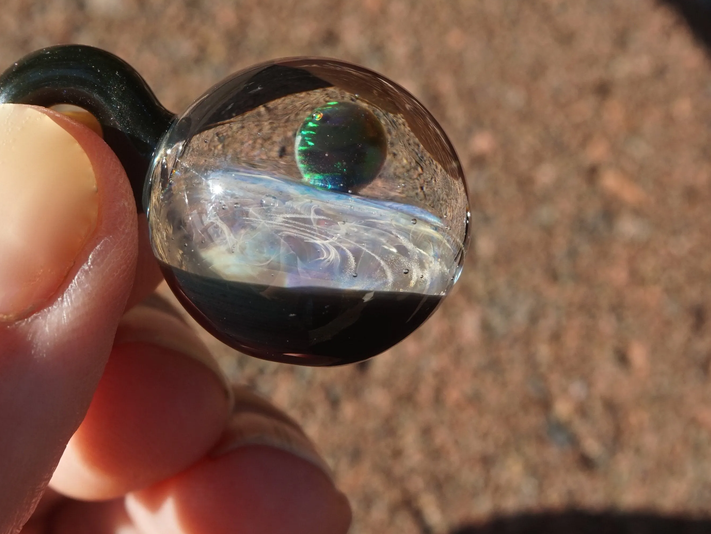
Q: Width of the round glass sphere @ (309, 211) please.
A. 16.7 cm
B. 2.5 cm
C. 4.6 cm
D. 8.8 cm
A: B
